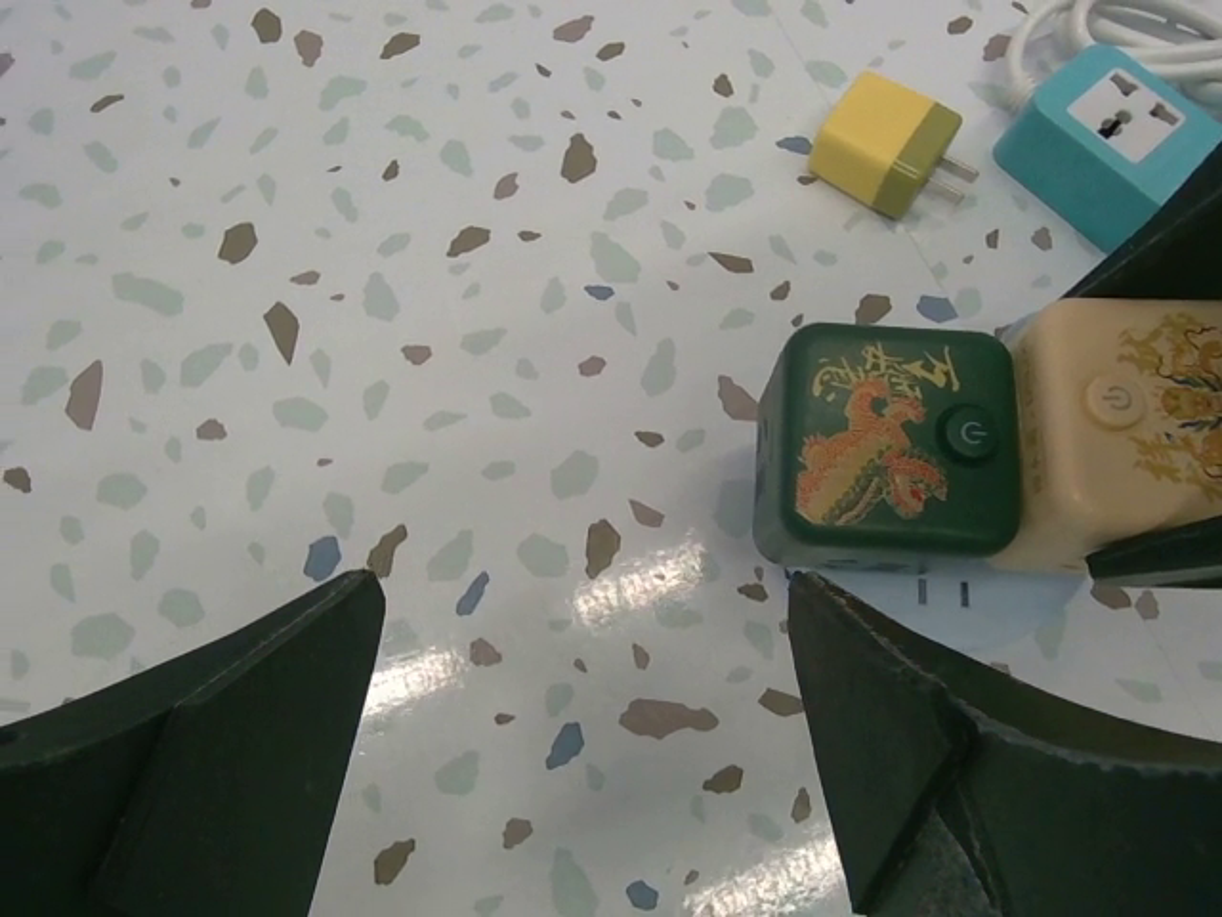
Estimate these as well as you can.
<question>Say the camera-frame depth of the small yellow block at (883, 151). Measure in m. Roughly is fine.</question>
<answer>0.28m</answer>
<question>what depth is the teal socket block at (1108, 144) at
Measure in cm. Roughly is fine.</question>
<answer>28cm</answer>
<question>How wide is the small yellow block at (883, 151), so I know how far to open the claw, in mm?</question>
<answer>45mm</answer>
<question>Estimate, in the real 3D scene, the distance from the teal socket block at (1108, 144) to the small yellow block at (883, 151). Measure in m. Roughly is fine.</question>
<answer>0.08m</answer>
